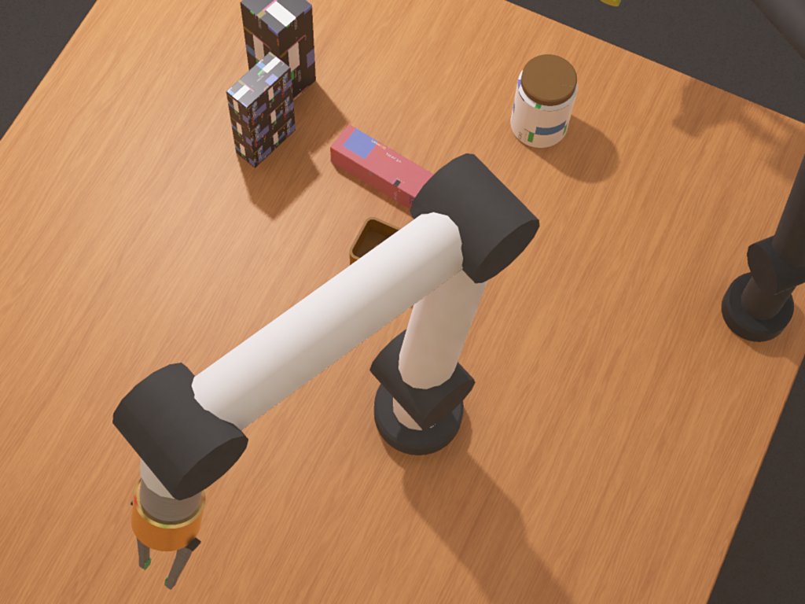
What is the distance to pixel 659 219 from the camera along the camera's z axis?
2010 millimetres

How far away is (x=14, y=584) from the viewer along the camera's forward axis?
1779 millimetres

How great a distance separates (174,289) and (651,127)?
0.729 m

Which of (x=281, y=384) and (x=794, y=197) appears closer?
(x=281, y=384)

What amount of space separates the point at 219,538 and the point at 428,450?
0.291 metres

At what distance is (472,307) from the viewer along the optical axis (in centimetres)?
154.1

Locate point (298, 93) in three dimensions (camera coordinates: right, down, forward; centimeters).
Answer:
(-15.2, -30.4, 206.8)

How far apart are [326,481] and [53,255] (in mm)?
502

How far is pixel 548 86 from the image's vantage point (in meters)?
1.942

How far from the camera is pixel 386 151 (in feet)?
6.538

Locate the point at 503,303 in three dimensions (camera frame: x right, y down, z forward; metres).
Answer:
(0.139, 0.003, 1.951)

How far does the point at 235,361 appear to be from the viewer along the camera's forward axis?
135.1cm

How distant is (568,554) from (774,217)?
1.908ft

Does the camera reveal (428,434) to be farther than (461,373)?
Yes

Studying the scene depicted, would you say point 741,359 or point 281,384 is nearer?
point 281,384

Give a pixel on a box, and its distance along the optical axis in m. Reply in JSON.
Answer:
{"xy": [378, 165], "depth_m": 1.983}

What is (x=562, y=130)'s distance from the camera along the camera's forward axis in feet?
6.627

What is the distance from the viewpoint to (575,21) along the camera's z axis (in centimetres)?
298.8
